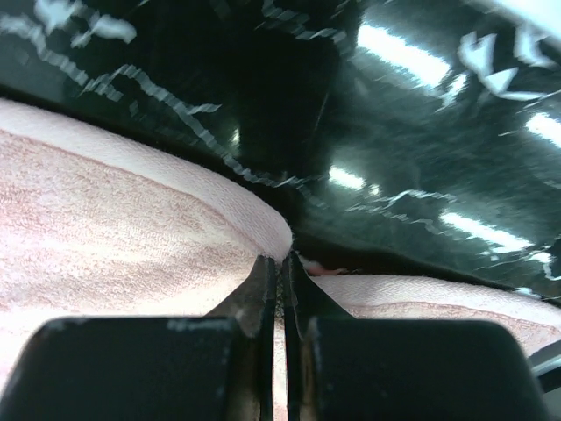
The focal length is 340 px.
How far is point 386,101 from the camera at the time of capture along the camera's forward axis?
0.366 ft

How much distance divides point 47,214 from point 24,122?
39 millimetres

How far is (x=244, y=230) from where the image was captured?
5.41 inches

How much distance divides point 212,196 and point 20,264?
0.100m

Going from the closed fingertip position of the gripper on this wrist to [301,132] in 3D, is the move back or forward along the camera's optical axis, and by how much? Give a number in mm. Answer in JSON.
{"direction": "back", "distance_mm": 29}

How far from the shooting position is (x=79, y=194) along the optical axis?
13.3 centimetres

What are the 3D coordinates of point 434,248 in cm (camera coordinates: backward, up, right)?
(-15.5, -1.6, 6.8)

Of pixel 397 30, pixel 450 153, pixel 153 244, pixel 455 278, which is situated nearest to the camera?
pixel 397 30

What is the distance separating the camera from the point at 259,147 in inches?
4.90

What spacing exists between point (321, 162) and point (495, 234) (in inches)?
3.38

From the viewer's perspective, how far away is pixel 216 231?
142 millimetres

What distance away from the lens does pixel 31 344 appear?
0.034 metres

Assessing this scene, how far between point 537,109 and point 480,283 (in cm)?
9.2

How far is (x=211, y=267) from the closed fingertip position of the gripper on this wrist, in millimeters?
31

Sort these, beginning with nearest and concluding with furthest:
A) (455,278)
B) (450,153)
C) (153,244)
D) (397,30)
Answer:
(397,30) < (450,153) < (153,244) < (455,278)

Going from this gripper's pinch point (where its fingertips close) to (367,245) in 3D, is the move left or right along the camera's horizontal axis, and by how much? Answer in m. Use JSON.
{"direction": "right", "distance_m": 0.040}

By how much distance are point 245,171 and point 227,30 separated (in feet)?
0.161

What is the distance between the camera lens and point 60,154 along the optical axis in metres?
0.124

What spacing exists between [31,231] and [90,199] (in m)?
0.034

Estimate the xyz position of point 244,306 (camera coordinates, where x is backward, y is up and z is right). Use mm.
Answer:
(-86, -23, -10)

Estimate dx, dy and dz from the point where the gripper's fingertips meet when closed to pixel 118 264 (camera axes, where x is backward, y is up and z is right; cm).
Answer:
(-0.5, -0.3, -7.3)

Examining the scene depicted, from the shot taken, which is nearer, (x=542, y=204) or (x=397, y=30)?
(x=397, y=30)

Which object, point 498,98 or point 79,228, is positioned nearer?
point 498,98

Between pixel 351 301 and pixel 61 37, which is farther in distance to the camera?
pixel 351 301

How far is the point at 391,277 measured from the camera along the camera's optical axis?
164 mm

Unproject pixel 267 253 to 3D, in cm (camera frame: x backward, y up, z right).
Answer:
(-13.9, -1.6, -0.7)

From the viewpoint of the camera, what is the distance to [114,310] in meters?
0.170
